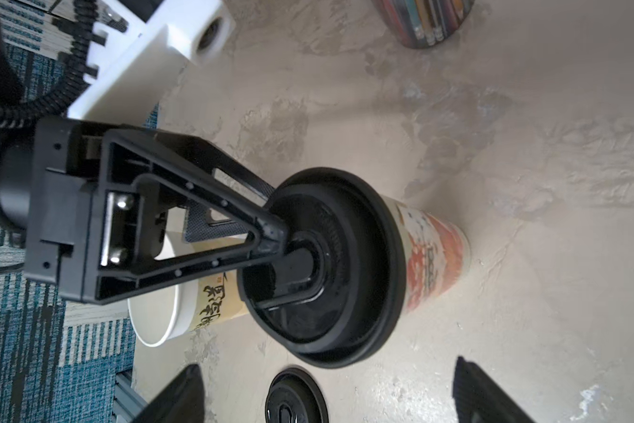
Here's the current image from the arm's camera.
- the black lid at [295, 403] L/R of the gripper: Left
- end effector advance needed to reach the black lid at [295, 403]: 163 millimetres
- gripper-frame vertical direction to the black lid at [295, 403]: Down
